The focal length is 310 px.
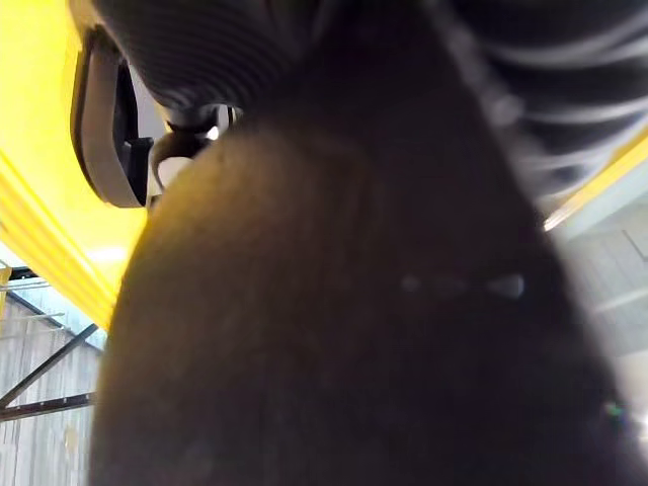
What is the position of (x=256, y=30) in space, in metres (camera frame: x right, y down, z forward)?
(-0.015, -0.045, 0.062)

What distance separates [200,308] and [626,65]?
94 mm

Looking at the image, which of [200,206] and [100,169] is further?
[100,169]

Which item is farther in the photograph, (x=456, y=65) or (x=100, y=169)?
(x=100, y=169)

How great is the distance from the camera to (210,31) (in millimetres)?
63

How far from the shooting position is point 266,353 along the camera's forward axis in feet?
0.194

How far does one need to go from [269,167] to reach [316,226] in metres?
0.018

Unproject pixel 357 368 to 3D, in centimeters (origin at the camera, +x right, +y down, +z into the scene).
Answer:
(0.5, 2.1, 5.4)

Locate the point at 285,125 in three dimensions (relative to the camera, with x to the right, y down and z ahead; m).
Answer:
(-0.010, -0.029, 0.069)

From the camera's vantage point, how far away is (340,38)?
0.062m

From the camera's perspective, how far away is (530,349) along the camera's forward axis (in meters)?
0.051

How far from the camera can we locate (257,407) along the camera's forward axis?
0.057 metres

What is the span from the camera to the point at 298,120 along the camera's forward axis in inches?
2.69

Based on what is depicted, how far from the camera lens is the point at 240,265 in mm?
65

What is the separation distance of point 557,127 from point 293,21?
59mm

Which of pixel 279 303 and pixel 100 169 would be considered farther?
pixel 100 169

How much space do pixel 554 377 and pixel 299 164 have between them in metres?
0.061

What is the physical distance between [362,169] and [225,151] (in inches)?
1.34

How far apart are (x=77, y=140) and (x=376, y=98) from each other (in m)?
0.281

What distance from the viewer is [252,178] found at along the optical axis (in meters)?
0.068

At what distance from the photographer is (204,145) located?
93 millimetres
